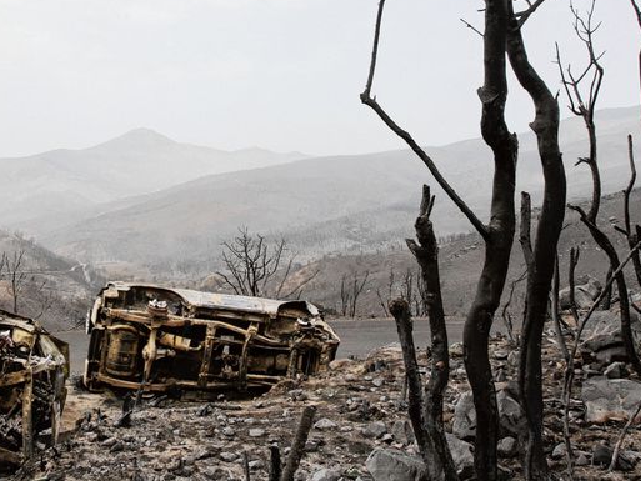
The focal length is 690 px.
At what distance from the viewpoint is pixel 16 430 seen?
5.89 metres

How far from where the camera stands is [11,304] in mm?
24637

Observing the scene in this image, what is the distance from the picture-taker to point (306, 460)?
583cm

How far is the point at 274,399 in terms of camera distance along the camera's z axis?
852 cm

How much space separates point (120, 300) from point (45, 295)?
76.7 ft

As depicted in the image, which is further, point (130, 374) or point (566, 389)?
point (130, 374)

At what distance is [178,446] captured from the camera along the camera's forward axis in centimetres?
642

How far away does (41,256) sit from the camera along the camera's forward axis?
49.7 metres

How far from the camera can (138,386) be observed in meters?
8.78

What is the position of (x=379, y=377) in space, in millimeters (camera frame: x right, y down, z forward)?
(631, 1708, 9256)

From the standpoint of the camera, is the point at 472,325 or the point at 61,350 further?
the point at 61,350

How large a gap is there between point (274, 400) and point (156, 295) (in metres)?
2.05

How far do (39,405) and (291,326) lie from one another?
13.5 feet

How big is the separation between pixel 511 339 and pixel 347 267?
30209 mm

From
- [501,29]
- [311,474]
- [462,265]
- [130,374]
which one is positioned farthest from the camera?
[462,265]

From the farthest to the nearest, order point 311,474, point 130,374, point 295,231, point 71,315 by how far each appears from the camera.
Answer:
point 295,231
point 71,315
point 130,374
point 311,474

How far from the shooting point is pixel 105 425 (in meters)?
7.20

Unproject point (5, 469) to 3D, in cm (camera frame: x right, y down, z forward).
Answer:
(-275, 198, 576)

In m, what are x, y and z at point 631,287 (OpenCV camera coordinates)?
(8.58, 1.23, 22.20)

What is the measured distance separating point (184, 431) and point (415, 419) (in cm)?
354

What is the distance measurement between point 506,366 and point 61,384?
4.43m

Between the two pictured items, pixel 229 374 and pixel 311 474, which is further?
pixel 229 374

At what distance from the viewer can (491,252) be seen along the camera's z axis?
4127mm
